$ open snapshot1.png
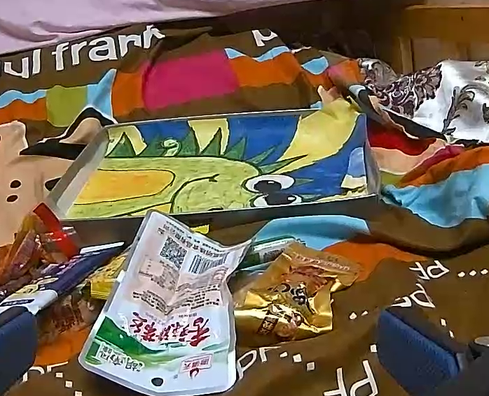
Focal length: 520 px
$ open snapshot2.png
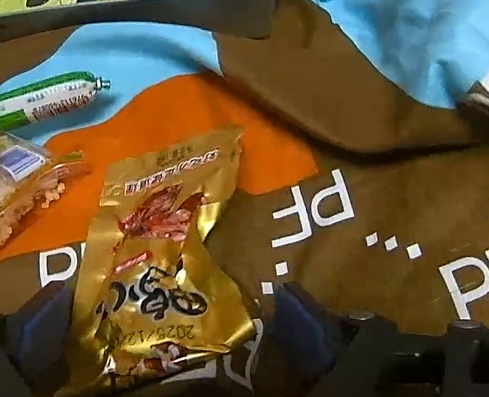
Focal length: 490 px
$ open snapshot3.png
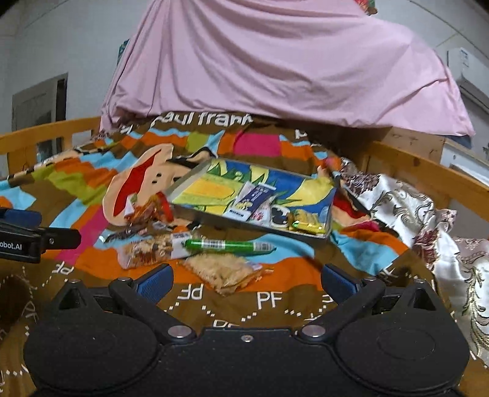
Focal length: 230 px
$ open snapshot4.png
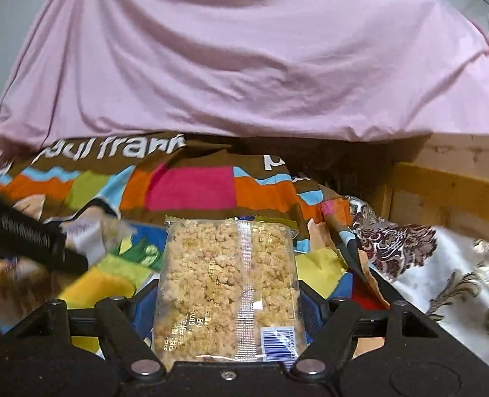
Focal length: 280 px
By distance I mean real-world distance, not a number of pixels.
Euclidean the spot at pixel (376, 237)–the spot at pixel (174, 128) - 44 centimeters
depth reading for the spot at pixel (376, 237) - 39 centimeters
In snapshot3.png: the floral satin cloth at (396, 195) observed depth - 42 centimeters
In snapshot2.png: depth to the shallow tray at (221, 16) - 23 centimeters
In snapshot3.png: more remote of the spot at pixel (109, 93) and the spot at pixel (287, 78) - the spot at pixel (109, 93)
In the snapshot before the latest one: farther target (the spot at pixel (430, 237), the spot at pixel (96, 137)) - the spot at pixel (96, 137)
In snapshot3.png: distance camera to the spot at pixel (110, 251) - 31 centimeters
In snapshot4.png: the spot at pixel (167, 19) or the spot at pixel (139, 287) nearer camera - the spot at pixel (139, 287)
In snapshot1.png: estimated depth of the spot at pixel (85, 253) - 44 centimeters
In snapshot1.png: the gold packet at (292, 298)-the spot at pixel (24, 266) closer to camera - the gold packet at (292, 298)
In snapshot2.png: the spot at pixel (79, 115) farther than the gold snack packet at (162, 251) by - 8 centimeters
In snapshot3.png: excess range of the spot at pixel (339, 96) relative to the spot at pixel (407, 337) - 61 centimeters
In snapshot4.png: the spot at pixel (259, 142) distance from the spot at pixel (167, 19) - 41 centimeters
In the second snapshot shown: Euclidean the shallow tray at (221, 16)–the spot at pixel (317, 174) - 10 centimeters
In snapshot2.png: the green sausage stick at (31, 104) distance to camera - 20 centimeters
